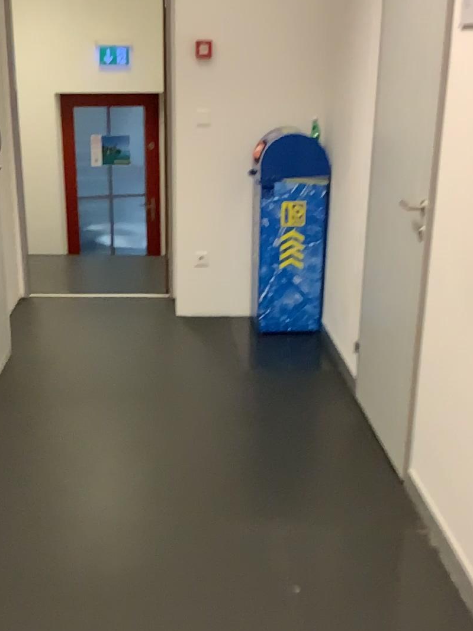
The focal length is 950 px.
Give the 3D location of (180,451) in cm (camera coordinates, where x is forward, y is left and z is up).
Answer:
(374, 22, -54)

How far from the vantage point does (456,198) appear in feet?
9.81

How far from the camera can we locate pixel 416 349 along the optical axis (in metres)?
3.36

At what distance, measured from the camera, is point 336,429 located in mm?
3985

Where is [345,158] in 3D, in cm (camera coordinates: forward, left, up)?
(491, -55, 79)

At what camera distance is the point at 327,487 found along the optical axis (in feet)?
11.3

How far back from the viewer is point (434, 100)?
3.19 meters

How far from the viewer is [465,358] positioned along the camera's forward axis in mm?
2848

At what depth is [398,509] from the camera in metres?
3.28

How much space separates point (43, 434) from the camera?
388cm

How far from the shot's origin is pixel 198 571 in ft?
9.38
